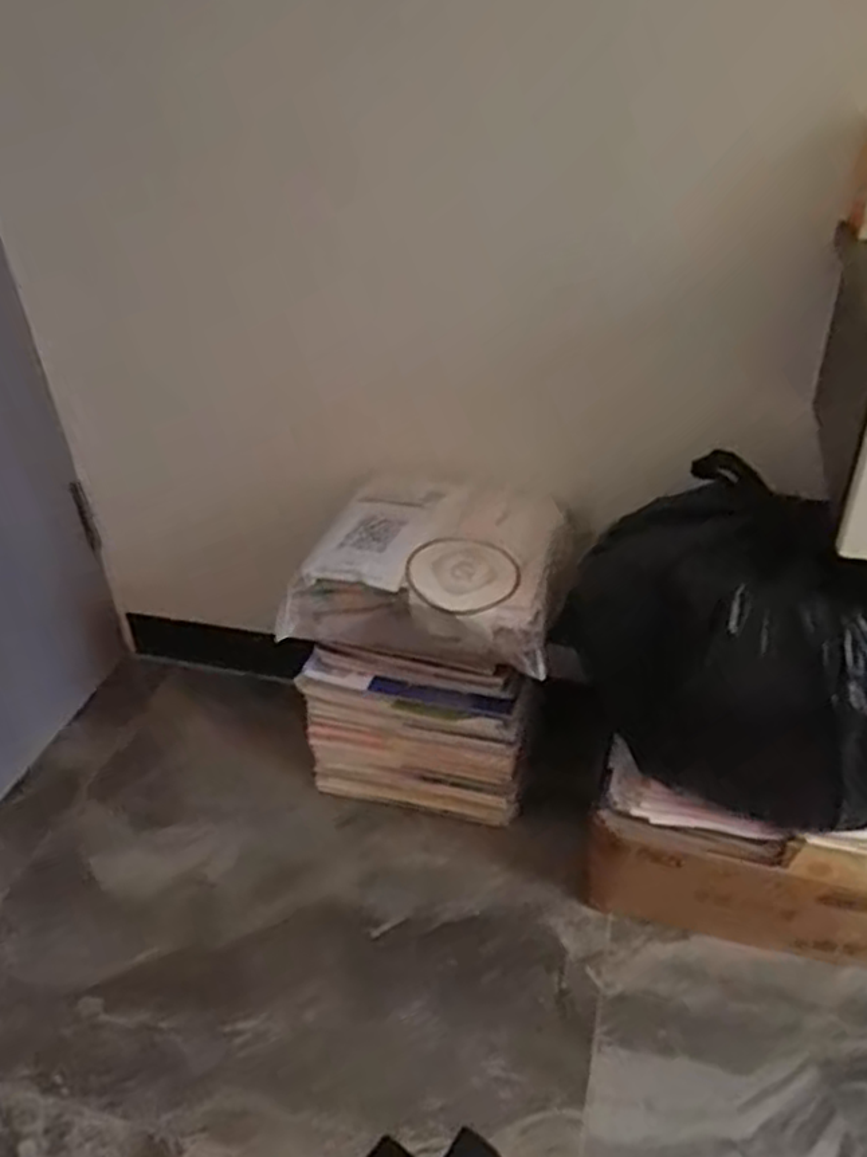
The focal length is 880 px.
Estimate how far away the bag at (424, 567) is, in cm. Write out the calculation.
Opposite edges: (308, 554), (563, 596)
Real size ≈ 32.5 cm
Size in the image = √((563 − 308)² + (596 − 554)²) = 258 px
Depth = focal length × real size / size in the image = 880 × 32.5 / 258 = 110.9 cm
